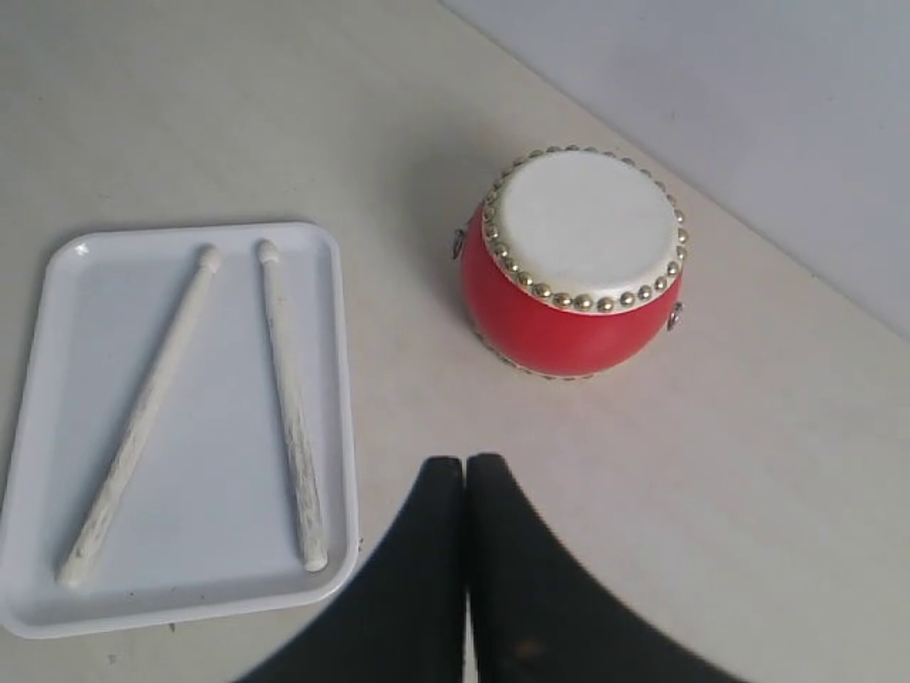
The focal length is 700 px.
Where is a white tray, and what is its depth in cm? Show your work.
Pixel: (43, 370)
Edge pixels: (157, 229), (183, 623)
Size in the image = √((183 − 157)² + (623 − 229)²) = 395 px
Physical size ≈ 26.3 cm
Distance from the camera = focal length × physical size / size in the image = 700 × 26.3 / 395 = 46.6 cm
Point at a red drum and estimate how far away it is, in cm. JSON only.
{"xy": [576, 262], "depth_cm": 39.2}
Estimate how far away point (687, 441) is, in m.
0.461
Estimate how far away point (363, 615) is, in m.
0.073
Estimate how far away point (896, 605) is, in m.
0.418
